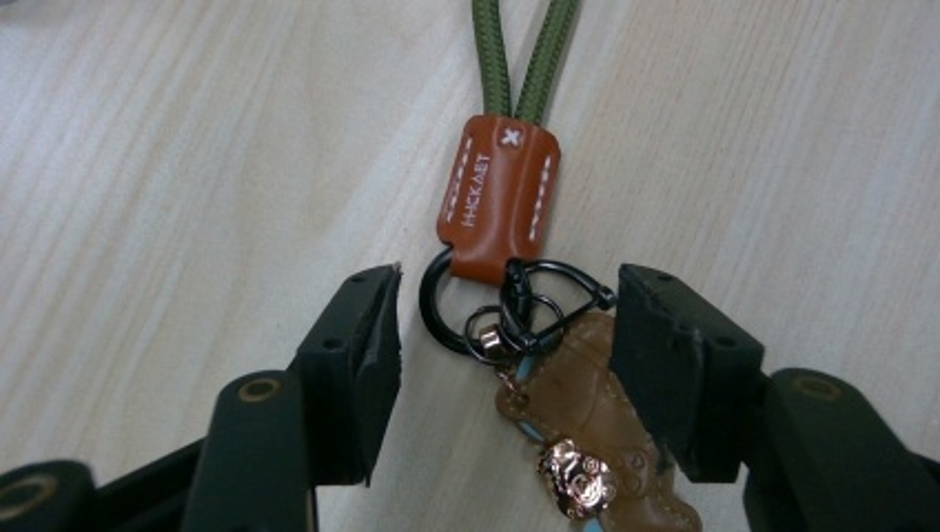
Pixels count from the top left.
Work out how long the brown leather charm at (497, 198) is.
Best guess, 1.5 inches.
